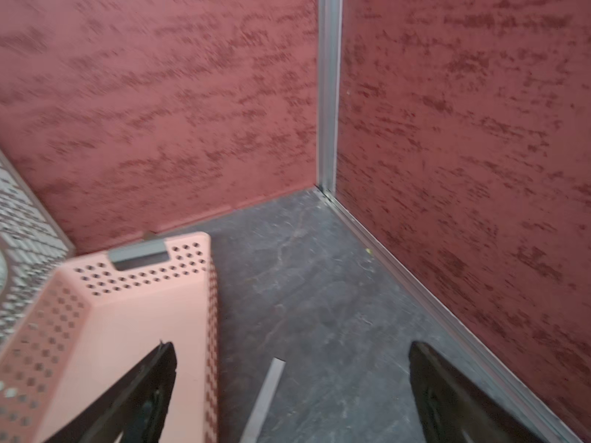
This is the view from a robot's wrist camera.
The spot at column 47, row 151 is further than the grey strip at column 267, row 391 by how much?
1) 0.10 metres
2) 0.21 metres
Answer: 1
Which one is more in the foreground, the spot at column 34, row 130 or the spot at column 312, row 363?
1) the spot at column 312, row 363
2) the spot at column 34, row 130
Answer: 1
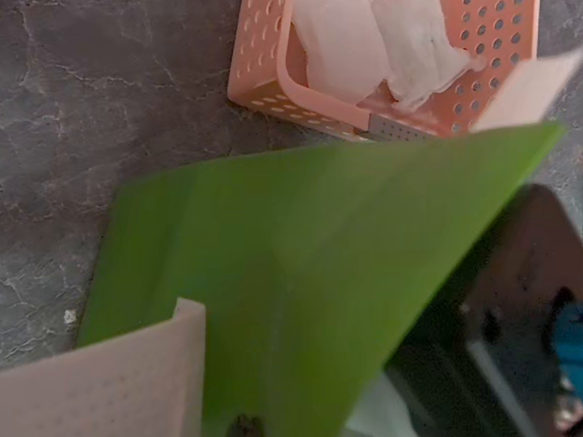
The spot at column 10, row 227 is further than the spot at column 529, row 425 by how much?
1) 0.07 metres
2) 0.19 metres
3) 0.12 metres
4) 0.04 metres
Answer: 2
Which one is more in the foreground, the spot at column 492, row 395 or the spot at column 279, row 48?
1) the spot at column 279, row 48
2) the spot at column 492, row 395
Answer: 2
